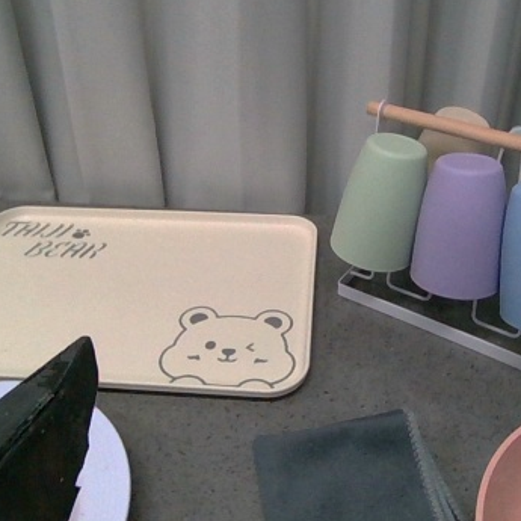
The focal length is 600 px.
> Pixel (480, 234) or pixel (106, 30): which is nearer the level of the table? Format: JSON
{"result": "pixel (480, 234)"}
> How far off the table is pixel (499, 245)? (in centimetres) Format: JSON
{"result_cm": 10.6}
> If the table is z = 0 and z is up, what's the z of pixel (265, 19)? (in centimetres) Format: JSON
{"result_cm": 23.5}
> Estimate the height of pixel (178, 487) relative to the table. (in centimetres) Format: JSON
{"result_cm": 0.0}
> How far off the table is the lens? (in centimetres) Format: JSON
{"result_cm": 36.8}
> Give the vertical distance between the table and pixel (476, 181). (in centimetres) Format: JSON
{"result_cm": 16.0}
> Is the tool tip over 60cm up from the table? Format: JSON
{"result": false}
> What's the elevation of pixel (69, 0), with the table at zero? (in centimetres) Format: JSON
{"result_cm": 25.4}
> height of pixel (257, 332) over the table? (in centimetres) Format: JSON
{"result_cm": 0.0}
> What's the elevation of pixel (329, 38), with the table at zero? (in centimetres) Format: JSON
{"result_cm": 21.1}
